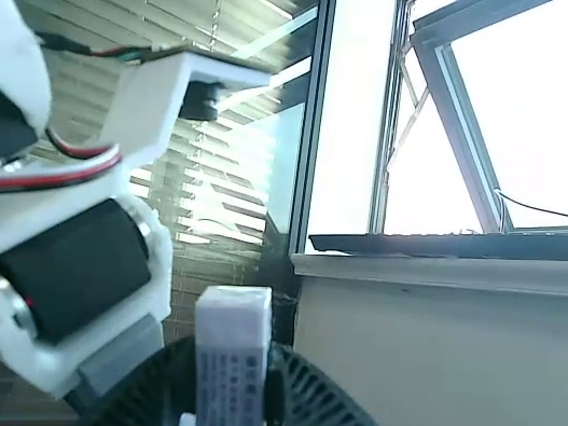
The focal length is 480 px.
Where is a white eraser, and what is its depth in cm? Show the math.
Pixel: (233, 410)
Edge pixels: (196, 402), (264, 402)
Size in the image = 264 - 196 = 68 px
Physical size: about 1.6 cm
Distance from the camera = focal length * physical size / size in the image = 480 * 1.6 / 68 = 11.3 cm
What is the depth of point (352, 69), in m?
0.797
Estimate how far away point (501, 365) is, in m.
0.476
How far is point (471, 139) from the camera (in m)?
0.902
